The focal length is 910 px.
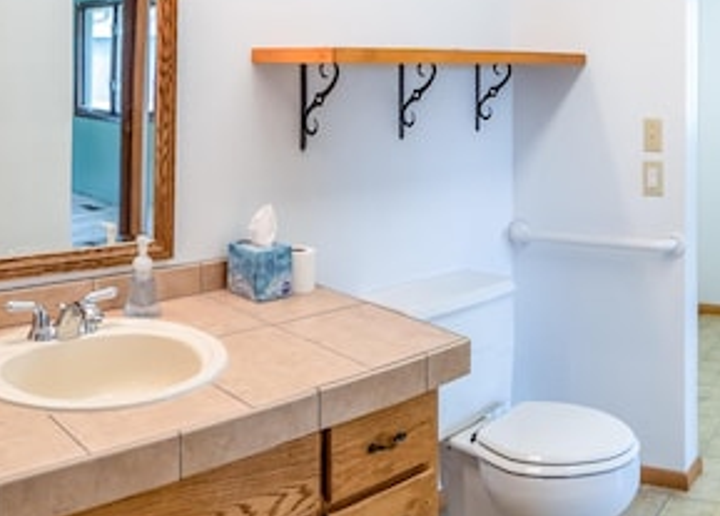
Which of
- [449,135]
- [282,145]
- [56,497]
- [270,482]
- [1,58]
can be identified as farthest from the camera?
[449,135]

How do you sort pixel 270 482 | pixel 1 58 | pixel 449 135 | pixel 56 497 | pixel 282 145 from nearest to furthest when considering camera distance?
1. pixel 56 497
2. pixel 270 482
3. pixel 1 58
4. pixel 282 145
5. pixel 449 135

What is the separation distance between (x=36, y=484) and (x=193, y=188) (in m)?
0.99

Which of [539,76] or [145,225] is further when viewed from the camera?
[539,76]

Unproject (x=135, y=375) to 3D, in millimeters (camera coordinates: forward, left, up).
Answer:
(1949, 430, -221)

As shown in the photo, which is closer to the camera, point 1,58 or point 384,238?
point 1,58

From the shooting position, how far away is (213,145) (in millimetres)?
2257

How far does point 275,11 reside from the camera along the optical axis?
233 centimetres

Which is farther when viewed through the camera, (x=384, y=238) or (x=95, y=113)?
(x=384, y=238)

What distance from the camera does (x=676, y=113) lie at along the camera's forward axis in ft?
8.93

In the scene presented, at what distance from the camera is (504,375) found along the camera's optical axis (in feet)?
8.84

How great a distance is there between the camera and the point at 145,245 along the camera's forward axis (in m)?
2.14

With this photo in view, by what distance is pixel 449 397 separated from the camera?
2.50 m

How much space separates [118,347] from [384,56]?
33.6 inches

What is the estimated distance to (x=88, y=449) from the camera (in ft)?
4.65

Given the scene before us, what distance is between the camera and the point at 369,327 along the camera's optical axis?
200cm

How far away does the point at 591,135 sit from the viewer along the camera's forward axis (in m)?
2.88

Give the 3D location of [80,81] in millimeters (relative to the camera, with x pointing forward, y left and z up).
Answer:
(2044, 588, 385)

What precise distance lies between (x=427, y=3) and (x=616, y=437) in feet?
4.44

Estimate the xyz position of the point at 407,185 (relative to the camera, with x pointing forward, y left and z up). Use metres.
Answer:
(2.70, -0.14, 0.21)

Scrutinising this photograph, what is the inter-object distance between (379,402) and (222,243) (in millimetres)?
734

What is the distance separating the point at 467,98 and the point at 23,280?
1413 millimetres

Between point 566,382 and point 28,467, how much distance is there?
2033mm
